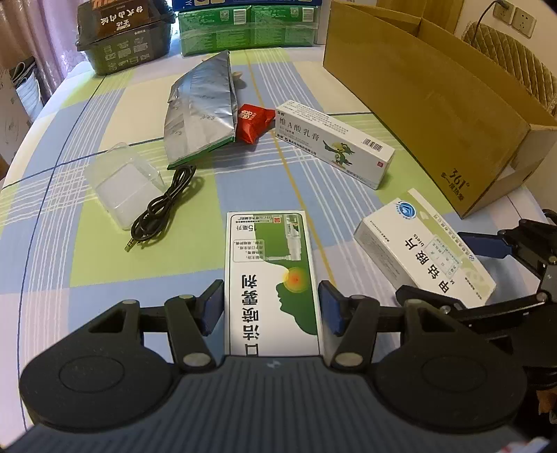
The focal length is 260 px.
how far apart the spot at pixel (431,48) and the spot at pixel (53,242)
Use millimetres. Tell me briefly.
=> Looks like 421 mm.
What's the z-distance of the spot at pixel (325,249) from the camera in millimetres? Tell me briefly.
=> That's 202 mm.
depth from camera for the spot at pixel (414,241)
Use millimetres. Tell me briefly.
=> Approximately 179 mm.
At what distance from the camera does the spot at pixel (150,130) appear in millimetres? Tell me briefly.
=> About 278 mm.
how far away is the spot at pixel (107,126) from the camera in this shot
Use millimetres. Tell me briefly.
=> Approximately 285 mm.
